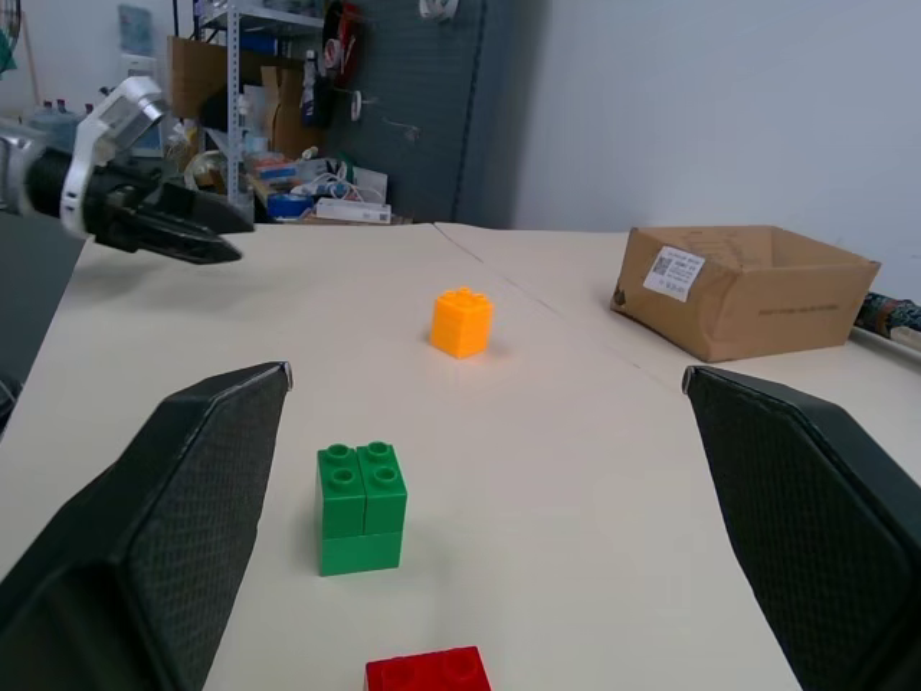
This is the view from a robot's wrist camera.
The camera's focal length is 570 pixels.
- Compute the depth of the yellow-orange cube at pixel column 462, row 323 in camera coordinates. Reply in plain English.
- The distance from the camera to the yellow-orange cube at pixel column 462, row 323 is 401 millimeters.
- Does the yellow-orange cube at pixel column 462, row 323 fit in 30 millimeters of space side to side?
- Nope.
